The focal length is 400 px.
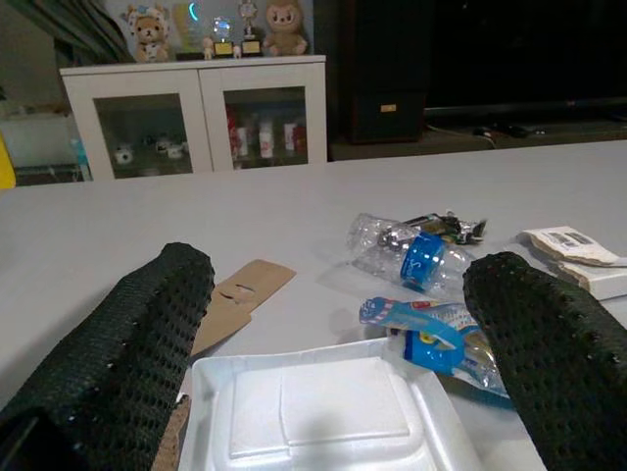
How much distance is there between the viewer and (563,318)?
6.8 cm

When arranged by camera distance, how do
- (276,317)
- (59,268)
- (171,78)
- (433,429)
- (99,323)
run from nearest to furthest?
(99,323) < (433,429) < (276,317) < (59,268) < (171,78)

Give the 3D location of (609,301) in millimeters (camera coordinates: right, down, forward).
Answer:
(251, 58, 333)

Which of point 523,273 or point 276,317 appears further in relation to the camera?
point 276,317

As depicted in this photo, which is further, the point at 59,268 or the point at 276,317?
the point at 59,268

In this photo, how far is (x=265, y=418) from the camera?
8.32 inches

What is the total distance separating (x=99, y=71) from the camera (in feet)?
3.367

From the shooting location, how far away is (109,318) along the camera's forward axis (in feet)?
0.215

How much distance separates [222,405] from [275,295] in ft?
0.483

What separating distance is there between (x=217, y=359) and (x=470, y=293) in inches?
7.63

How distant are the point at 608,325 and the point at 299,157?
1190 millimetres

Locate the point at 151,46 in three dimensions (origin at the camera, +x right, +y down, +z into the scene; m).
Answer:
(-0.501, -0.576, 1.227)

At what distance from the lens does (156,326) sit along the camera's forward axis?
7.1cm

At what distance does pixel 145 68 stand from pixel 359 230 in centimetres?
92.4

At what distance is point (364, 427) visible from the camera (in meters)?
0.206

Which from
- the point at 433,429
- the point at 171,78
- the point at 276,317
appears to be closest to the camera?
the point at 433,429

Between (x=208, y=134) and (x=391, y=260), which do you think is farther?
(x=208, y=134)

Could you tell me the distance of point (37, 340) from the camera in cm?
32.2

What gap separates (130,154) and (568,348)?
1269mm

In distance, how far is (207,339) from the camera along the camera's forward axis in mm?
298

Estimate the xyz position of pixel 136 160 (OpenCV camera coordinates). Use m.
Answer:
(-0.524, -0.214, 1.180)

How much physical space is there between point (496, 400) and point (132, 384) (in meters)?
0.251

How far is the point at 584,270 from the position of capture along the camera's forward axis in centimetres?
34.8
